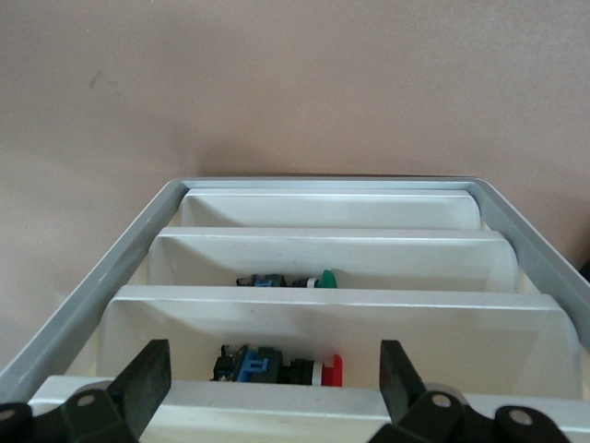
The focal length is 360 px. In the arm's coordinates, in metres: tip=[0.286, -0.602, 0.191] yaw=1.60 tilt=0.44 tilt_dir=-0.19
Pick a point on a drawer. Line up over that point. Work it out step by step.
Drawer: at (277, 401)
Going straight down, the gripper lands at: (275, 360)
Error right in the picture ≈ 0.003 m
Error up in the picture ≈ -0.002 m
Picture right, in the arm's axes = (cos(yaw), sin(yaw)) = (cos(1.60), sin(1.60)) = (-0.029, 1.000)
Picture up, in the arm's axes = (-sin(yaw), cos(yaw)) = (-1.000, -0.029)
Move = error right × picture right + error up × picture up = 0.003 × (-0.029, 1.000) + (-0.002) × (-1.000, -0.029) = (0.002, 0.003) m
New position = tip + move = (0.286, -0.602) + (0.002, 0.003) = (0.288, -0.599) m
Distance to move = √(0.002² + 0.003²) = 0.004 m
Already lined up (within 0.02 m)? 0.004 < 0.02, so yes
